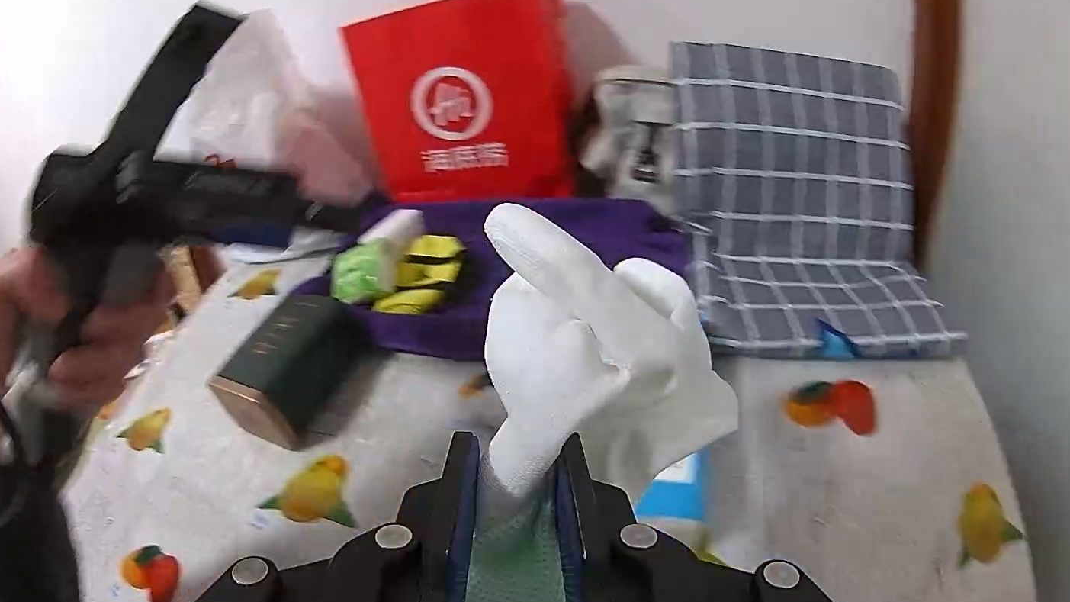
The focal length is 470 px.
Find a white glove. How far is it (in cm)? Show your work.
Pixel: (592, 349)
Endpoints: (486, 364), (713, 370)
Apparent size = √((713 − 486)² + (370 − 364)²) = 227 px
True size ≈ 6.5 cm
Distance from the camera = focal length × true size ÷ apparent size = 470 × 6.5 ÷ 227 = 13.5 cm
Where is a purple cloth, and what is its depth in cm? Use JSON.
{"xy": [618, 229], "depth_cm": 48.1}
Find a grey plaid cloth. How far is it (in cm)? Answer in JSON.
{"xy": [792, 185], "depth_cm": 38.0}
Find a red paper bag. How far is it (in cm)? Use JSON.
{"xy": [461, 81], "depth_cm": 44.4}
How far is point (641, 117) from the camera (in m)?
0.442
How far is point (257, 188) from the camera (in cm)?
16.6
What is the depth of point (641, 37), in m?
0.480
